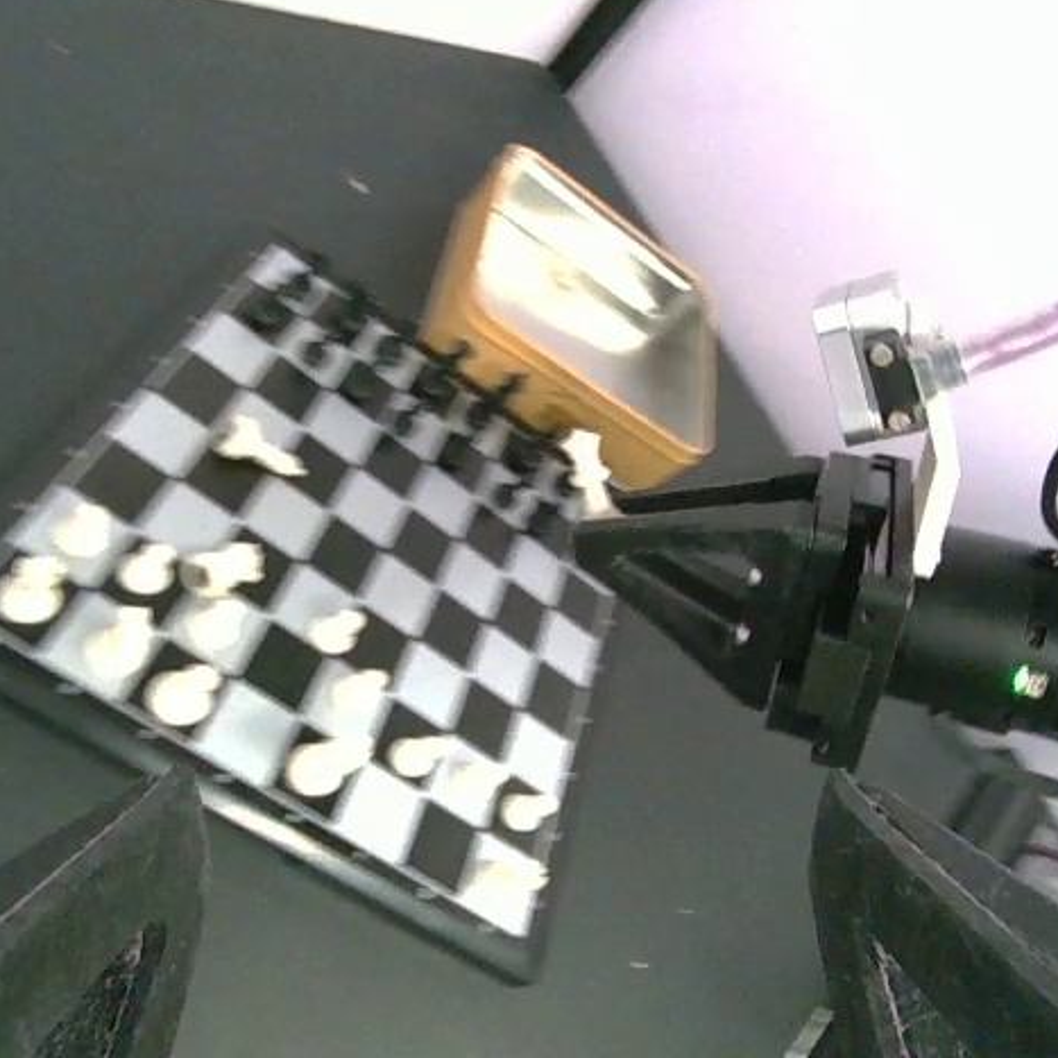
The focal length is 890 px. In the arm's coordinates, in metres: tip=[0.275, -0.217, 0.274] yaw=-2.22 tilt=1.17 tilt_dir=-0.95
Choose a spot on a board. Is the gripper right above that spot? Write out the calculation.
Board: pixel (458, 628)
Spot straight below the gripper: (20, 1030)
Gap right in the picture ~ 0.138 m
Gap up in the picture ~ 0.179 m
Picture right, in the arm's axes = (cos(yaw), sin(yaw)) = (cos(-2.22), sin(-2.22)) = (-0.605, -0.797)
Picture up, in the arm's axes = (-sin(yaw), cos(yaw)) = (0.797, -0.605)
Move = gap right * picture right + gap up * picture up = 0.138 * (-0.605, -0.797) + 0.179 * (0.797, -0.605) = (0.059, -0.218) m
New position = tip + move = (0.275, -0.217) + (0.059, -0.218) = (0.334, -0.435) m
Length of the move = sqrt(0.059**2 + (-0.218)**2) = 0.226 m
Lined up (within 0.02 m)? 0.226 >= 0.02, so no
